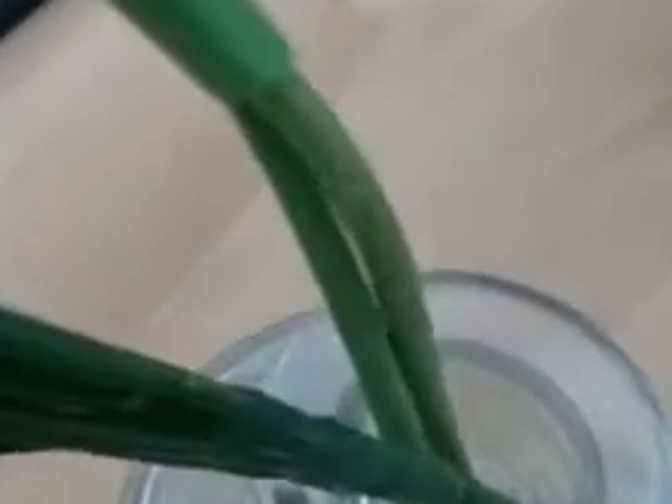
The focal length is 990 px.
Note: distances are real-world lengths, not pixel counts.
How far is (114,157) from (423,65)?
0.162m

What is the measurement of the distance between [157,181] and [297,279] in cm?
8.2

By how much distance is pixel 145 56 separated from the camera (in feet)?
1.681

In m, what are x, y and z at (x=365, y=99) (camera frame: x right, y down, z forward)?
(0.016, -0.074, 0.499)

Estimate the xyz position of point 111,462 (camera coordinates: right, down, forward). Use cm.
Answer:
(-8.4, 8.1, 38.1)

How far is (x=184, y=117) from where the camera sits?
0.486 meters

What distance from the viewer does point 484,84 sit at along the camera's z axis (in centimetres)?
51.1

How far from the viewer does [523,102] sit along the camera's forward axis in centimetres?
50.4

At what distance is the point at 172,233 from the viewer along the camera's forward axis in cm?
44.1

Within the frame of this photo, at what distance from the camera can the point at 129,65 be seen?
0.507m

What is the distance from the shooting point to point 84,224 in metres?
0.442

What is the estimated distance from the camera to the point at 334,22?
535 millimetres

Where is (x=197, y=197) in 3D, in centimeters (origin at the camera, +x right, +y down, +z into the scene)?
(-6.0, -2.3, 45.5)

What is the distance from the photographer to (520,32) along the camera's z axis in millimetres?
539
